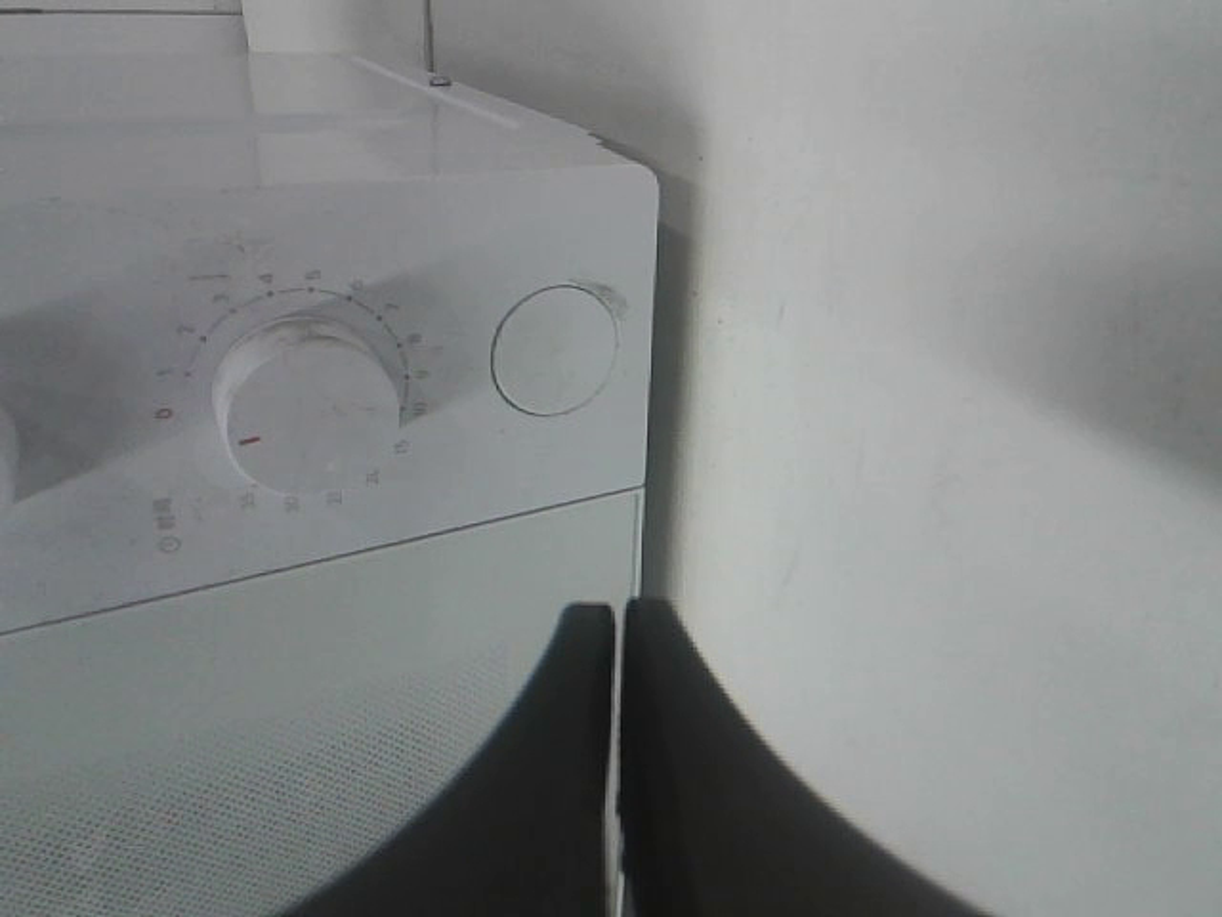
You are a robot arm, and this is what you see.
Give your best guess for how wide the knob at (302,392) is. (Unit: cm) Around 3.6 cm, I'd say.
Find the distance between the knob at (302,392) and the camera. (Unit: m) Depth: 0.202 m.
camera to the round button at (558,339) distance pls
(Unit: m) Its depth is about 0.245 m.
